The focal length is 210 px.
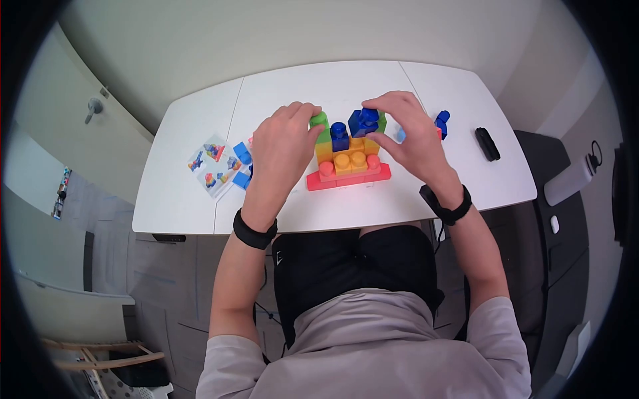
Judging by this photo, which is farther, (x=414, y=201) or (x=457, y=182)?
(x=414, y=201)

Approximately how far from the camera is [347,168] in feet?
1.302

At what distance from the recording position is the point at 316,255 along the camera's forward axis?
52.0 centimetres

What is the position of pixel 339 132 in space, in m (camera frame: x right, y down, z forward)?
(0.041, -0.109, 0.348)

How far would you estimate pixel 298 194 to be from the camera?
46.4cm

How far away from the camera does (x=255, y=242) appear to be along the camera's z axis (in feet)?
0.917

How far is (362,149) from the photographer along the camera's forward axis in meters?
0.382

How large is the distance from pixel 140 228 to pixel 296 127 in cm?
67.8

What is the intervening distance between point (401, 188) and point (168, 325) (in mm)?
1735

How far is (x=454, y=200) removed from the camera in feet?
0.841

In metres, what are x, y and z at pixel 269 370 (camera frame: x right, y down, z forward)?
(-0.067, 0.250, 0.204)

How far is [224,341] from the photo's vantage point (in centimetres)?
22.8

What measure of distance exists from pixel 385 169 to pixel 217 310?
1.484 feet

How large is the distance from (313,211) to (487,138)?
22.82 inches

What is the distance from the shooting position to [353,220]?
18.12 inches

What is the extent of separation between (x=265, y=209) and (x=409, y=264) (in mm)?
389

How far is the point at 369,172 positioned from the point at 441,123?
0.930 feet

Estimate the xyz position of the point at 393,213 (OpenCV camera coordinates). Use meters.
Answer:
(0.185, 0.045, 0.464)

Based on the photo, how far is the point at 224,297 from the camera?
288 mm
